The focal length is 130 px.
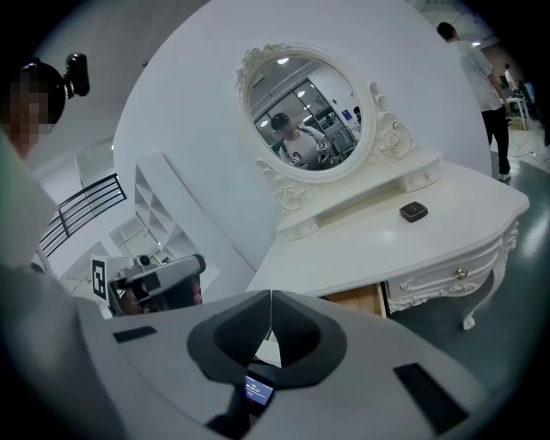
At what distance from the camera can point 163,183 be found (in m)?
0.816

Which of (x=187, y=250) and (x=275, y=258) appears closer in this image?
(x=275, y=258)

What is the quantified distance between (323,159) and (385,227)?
382mm

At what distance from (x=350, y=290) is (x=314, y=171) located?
1.652 feet

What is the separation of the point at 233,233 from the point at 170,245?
0.851 m

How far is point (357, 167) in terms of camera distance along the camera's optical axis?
45.3cm

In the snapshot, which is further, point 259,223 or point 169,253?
point 169,253

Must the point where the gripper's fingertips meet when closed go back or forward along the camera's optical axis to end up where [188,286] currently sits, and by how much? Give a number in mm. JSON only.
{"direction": "forward", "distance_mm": 32}

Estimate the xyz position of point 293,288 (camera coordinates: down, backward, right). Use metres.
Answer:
(0.189, -0.372, 0.060)

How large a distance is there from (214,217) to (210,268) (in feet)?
1.439

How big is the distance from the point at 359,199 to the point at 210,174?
2.925 feet

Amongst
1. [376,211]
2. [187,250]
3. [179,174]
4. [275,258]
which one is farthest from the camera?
[187,250]

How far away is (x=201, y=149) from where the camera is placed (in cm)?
72.2

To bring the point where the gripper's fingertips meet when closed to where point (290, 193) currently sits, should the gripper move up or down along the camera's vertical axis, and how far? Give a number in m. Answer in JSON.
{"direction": "up", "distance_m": 0.211}

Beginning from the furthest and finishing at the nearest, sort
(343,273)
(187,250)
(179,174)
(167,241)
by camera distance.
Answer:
(187,250) > (167,241) > (179,174) > (343,273)

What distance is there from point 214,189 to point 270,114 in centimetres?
60.5

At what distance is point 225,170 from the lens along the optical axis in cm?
74.8

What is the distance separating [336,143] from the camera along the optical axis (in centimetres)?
47.4

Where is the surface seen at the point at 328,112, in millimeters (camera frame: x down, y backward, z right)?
(-483, -419, 232)

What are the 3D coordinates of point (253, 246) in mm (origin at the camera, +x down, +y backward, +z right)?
(156, -1011, -156)

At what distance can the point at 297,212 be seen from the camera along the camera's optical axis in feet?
2.102

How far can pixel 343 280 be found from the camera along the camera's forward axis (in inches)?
11.28

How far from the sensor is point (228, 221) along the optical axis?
97.9 cm

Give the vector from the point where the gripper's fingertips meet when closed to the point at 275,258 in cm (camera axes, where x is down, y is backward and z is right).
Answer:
(9.7, -49.4, 1.5)

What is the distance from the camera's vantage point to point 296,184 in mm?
593

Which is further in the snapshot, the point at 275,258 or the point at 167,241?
the point at 167,241

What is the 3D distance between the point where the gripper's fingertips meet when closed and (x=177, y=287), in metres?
0.115
